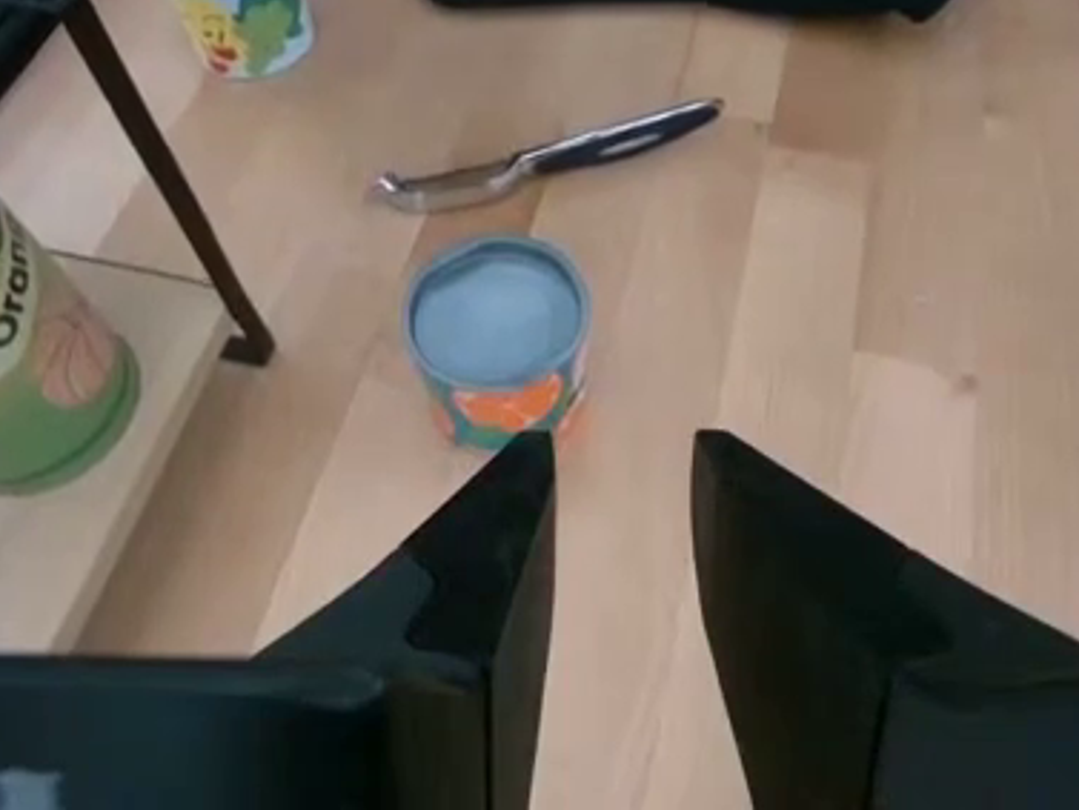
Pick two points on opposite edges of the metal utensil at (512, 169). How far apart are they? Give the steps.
True size: about 15.5 cm
Edges: (377, 202), (709, 123)
Apparent size = sqrt((709 - 377)^2 + (202 - 123)^2) = 341 px
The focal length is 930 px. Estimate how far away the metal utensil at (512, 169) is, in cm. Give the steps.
Distance = focal length * true size / apparent size = 930 * 15.5 / 341 = 42.3 cm
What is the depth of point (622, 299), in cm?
38.5
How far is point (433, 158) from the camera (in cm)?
43.3
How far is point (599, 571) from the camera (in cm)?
32.6
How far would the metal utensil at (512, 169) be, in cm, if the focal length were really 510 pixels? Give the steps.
Distance = focal length * true size / apparent size = 510 * 15.5 / 341 = 23.2 cm
